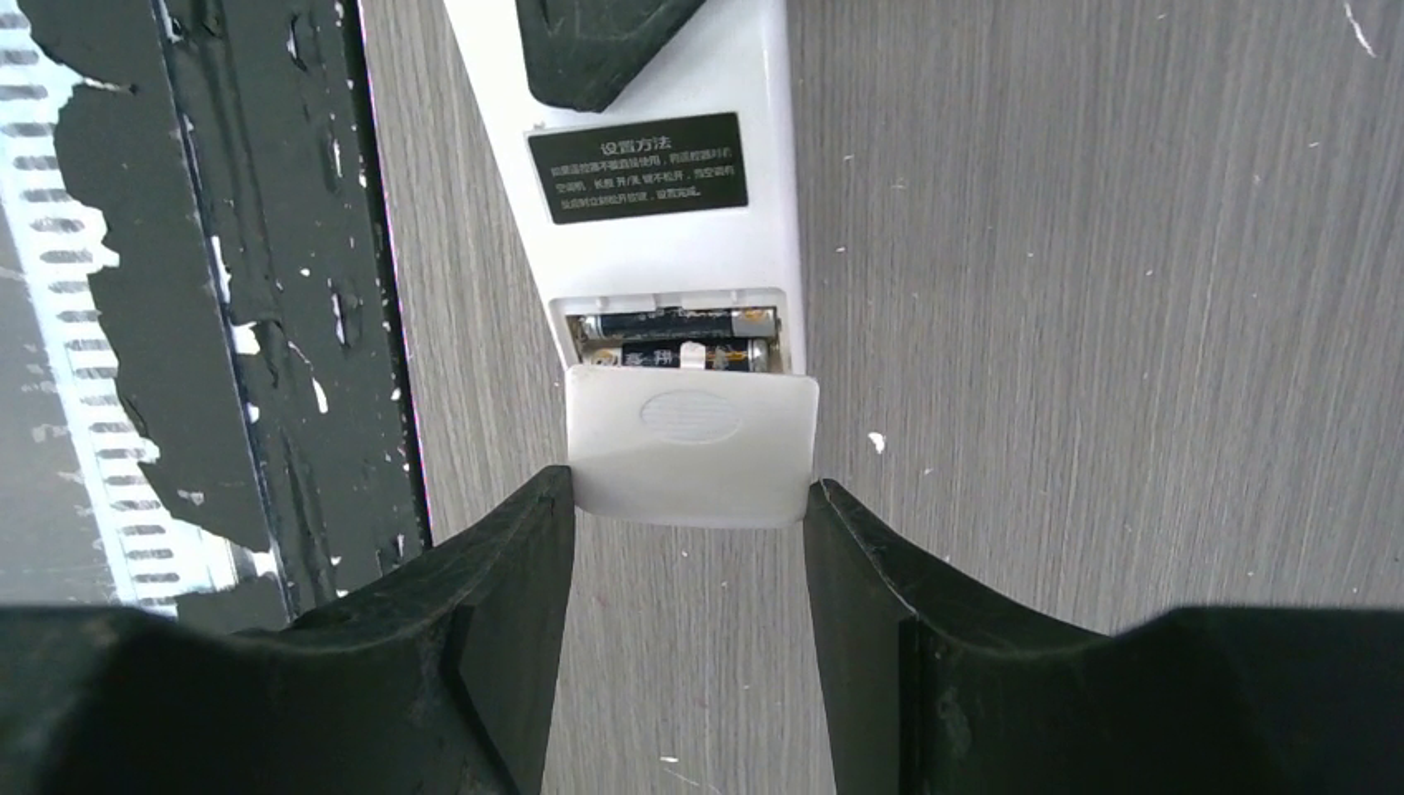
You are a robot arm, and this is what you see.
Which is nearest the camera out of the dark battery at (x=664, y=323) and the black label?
The black label
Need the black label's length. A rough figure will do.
4 centimeters
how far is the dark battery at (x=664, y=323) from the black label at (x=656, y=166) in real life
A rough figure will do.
3 centimeters
